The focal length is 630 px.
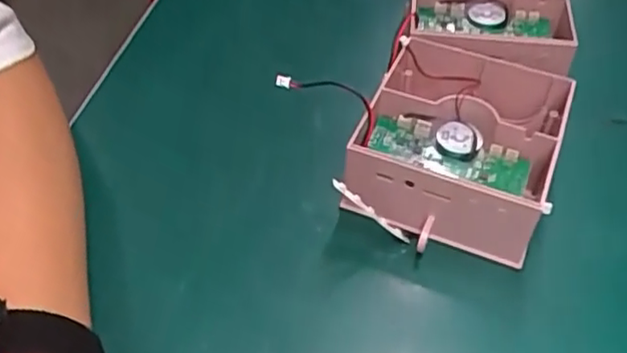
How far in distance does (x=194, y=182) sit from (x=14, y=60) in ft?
0.395

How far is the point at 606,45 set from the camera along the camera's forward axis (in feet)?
1.702

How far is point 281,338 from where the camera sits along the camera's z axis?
31.6cm

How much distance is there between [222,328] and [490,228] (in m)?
0.142

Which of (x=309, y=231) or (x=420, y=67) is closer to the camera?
(x=309, y=231)

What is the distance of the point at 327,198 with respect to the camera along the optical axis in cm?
34.9

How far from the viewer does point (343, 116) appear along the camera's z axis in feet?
1.190

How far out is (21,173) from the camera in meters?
0.309

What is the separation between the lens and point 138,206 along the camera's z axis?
37.6 centimetres

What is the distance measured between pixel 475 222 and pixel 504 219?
16mm

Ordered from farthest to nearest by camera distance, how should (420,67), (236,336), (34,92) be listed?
(420,67)
(34,92)
(236,336)

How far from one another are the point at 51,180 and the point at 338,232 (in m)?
0.148

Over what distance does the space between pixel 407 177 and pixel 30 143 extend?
0.626 feet

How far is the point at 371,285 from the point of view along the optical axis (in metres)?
0.336

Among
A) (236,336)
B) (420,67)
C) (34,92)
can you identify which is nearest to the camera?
(236,336)

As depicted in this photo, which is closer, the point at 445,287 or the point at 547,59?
the point at 445,287

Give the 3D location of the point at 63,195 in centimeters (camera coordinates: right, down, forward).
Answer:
(-12.3, 0.9, 31.6)

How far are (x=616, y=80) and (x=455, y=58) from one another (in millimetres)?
263

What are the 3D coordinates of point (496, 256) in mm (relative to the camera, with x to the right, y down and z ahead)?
(95, 41, 327)

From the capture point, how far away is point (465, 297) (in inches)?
13.20

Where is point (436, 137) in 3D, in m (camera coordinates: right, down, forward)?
(0.066, -0.021, 0.340)

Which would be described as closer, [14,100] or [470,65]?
[14,100]

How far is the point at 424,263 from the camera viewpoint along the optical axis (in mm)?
337
